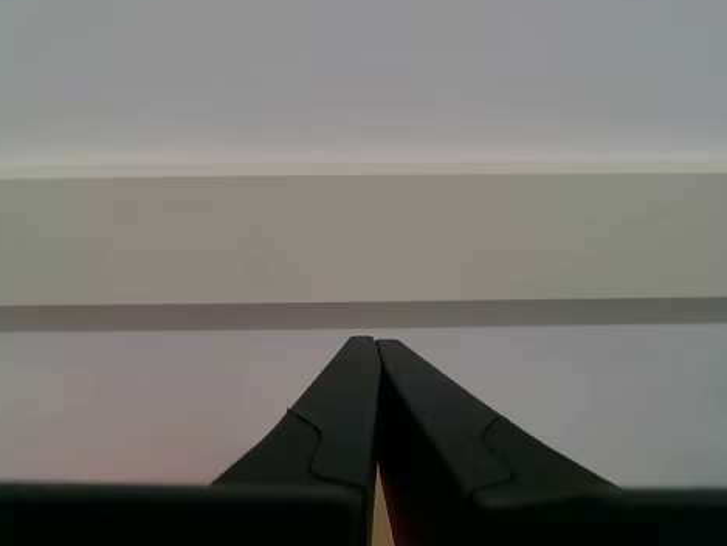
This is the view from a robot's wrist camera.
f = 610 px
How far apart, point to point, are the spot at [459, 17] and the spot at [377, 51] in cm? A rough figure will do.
About 3 cm.

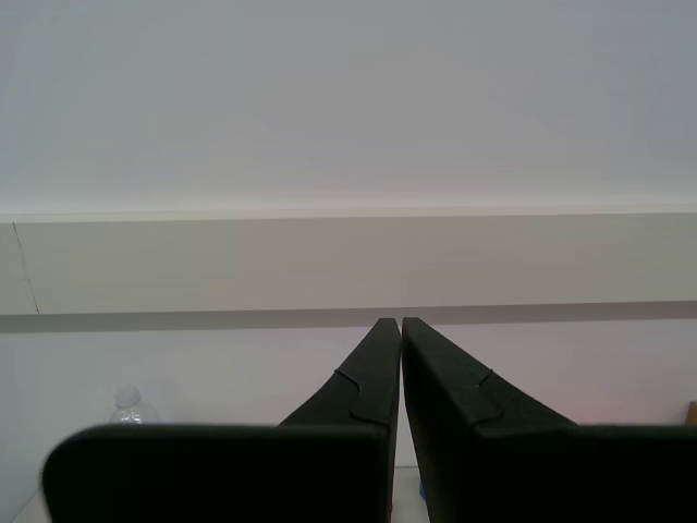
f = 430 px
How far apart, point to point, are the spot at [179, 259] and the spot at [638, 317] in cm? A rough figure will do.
About 56 cm.

